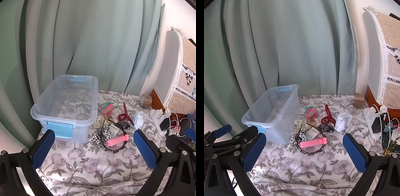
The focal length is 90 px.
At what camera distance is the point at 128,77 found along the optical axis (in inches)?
22.17

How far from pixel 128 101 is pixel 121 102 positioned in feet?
0.191

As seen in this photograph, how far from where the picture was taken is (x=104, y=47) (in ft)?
1.469

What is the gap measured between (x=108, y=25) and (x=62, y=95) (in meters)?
0.501

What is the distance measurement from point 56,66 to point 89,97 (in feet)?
0.923

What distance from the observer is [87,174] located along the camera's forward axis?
23.5 cm

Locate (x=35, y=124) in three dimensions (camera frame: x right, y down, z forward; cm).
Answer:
(-40.0, 16.2, 47.7)

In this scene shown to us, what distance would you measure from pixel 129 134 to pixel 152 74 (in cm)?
46.0

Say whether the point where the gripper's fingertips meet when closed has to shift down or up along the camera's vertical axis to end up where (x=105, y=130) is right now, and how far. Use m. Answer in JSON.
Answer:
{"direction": "down", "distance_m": 0.082}

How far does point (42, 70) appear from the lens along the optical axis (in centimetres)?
37.8

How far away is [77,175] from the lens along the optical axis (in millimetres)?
227

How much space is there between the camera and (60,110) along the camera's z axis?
1.545 feet

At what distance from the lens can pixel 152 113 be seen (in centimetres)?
49.3

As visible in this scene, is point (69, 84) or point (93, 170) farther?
point (69, 84)

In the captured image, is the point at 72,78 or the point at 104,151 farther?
the point at 72,78

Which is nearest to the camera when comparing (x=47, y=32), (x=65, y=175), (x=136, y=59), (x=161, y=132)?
(x=65, y=175)

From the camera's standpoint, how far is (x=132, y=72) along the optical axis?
55.8 centimetres

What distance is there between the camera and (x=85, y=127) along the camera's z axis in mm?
249

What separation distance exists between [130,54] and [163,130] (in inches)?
17.87

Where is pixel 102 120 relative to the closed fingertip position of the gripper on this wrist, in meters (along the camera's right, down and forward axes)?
(0.029, 0.059, 0.296)

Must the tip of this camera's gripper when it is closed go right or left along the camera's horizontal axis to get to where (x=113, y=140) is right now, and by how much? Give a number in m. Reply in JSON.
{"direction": "right", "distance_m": 0.065}

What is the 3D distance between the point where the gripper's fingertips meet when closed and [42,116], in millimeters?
178

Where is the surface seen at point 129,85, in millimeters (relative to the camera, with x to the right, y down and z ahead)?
(217, -86, 614)

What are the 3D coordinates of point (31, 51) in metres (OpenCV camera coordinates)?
(-0.252, -0.186, 0.252)

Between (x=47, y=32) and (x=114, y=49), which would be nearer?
(x=47, y=32)

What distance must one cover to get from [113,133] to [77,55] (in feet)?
1.428

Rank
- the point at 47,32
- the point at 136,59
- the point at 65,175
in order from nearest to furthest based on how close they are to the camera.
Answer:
1. the point at 65,175
2. the point at 47,32
3. the point at 136,59
